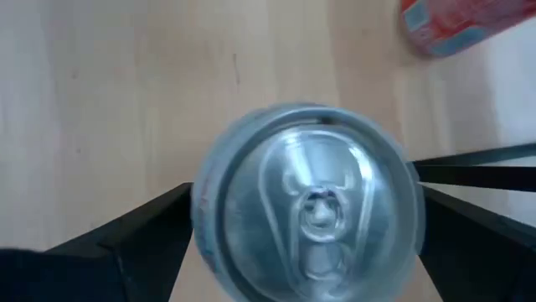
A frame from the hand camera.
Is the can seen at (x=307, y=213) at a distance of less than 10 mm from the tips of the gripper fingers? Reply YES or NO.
NO
